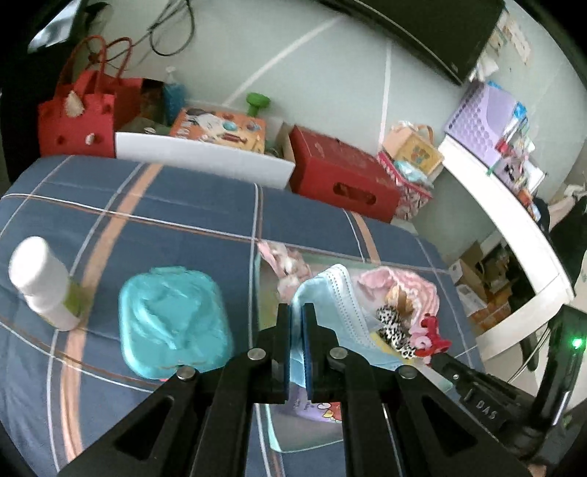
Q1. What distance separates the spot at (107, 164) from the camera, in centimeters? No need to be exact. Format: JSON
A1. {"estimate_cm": 30}

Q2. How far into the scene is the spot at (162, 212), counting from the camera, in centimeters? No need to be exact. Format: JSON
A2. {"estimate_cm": 29}

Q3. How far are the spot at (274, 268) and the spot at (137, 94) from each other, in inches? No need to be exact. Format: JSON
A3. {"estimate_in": 21}

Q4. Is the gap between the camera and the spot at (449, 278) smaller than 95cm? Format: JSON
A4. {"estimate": true}

